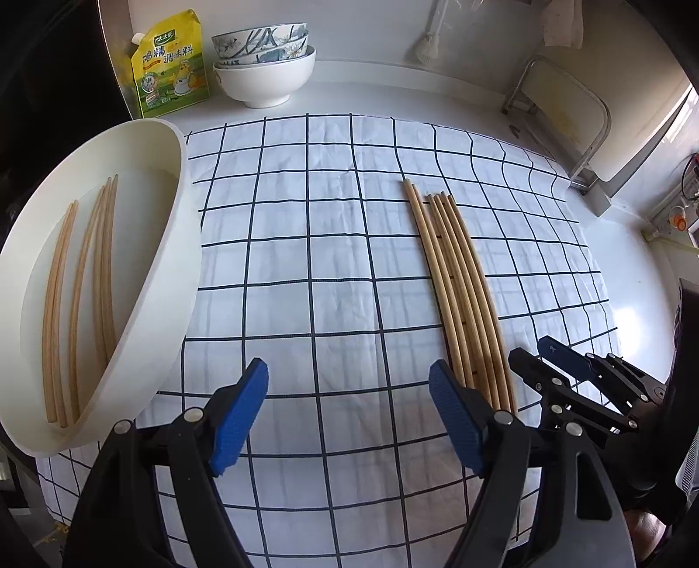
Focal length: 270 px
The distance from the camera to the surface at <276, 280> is 188 millimeters.
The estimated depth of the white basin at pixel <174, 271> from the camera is 117 millimeters.
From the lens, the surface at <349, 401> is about 161 millimeters away.
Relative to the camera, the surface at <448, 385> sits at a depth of 96 millimeters.
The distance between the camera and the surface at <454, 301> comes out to 193 millimeters.
